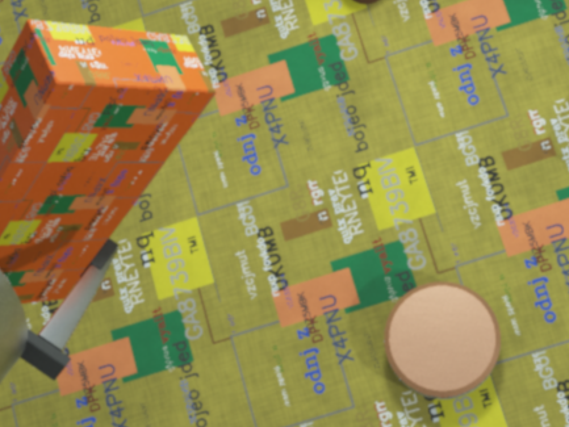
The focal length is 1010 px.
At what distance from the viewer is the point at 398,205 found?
79.4 centimetres

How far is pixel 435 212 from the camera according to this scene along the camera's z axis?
0.789 meters

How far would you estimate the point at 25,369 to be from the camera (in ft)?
2.651

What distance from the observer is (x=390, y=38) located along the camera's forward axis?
830 mm

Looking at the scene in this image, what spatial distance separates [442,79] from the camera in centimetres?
81.5

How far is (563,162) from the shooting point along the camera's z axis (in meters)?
0.783

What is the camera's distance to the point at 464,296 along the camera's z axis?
2.408ft

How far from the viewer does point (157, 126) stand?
48.9cm
